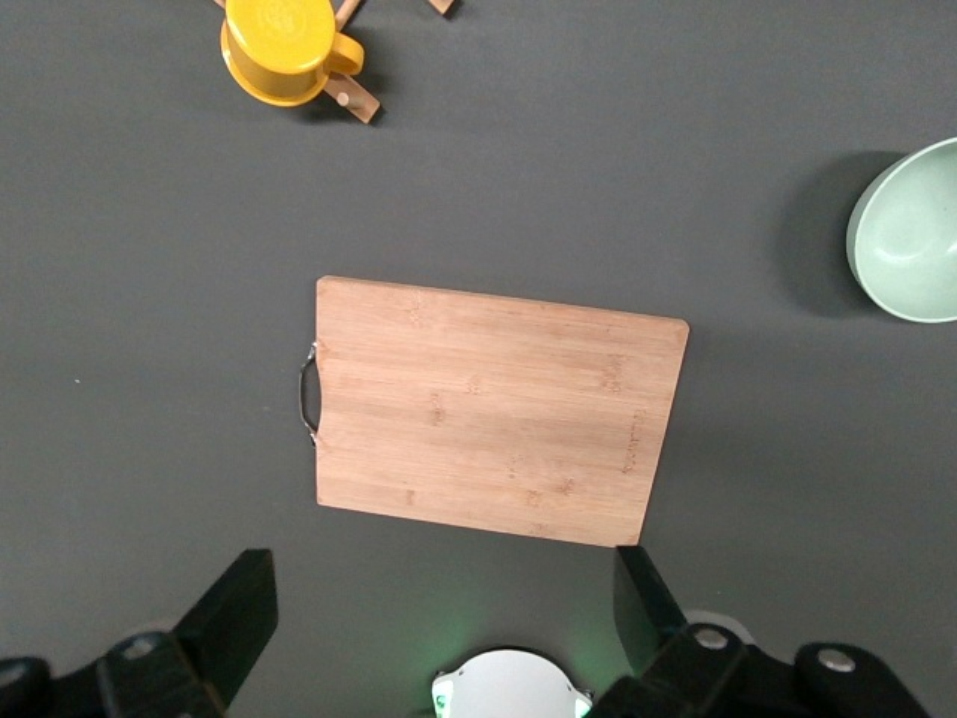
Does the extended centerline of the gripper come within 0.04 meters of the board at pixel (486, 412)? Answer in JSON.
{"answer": true}
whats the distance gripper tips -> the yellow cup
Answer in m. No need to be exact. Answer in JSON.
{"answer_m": 0.35}
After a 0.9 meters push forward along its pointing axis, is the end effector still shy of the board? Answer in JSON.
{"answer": false}
